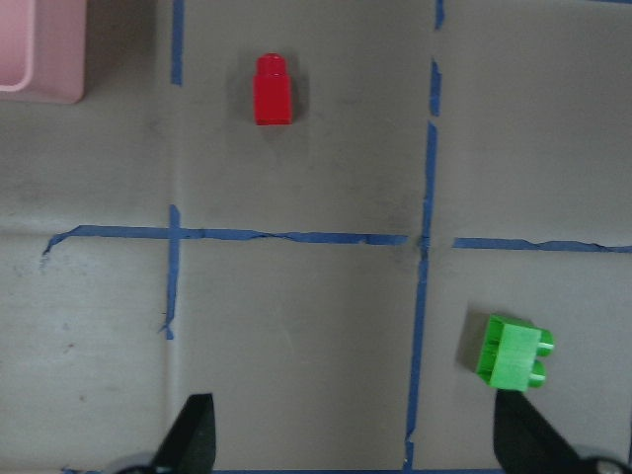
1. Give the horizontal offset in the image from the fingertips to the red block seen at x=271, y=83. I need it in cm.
The side-to-side move that centers the gripper on the red block seen at x=271, y=83 is 5.2 cm left.
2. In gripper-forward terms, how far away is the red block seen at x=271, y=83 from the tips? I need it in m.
In the pointing direction, the distance still to close between the jaws and the red block seen at x=271, y=83 is 0.248 m.
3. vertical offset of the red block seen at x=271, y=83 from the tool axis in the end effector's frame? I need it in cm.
The up/down move of the end effector in its own frame that lines it up with the red block seen at x=271, y=83 is 16.1 cm up.
